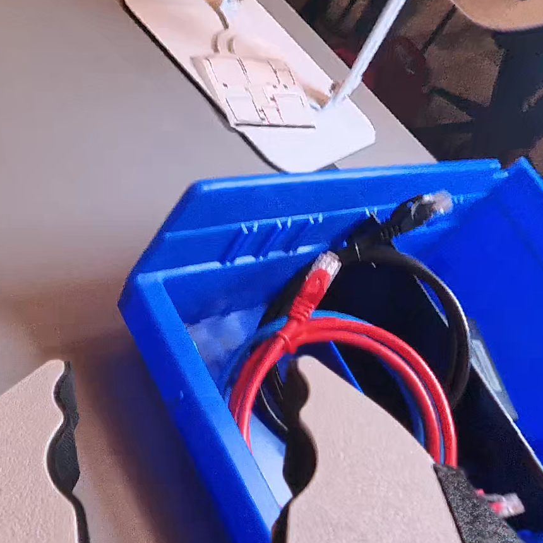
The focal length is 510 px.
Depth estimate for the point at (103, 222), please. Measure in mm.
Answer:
It's about 321 millimeters away.
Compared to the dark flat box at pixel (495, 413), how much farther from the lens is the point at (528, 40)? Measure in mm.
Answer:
My estimate is 1423 millimeters.
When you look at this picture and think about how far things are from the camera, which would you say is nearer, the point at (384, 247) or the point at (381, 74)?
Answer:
The point at (384, 247), I think.
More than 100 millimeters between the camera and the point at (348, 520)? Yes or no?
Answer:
No
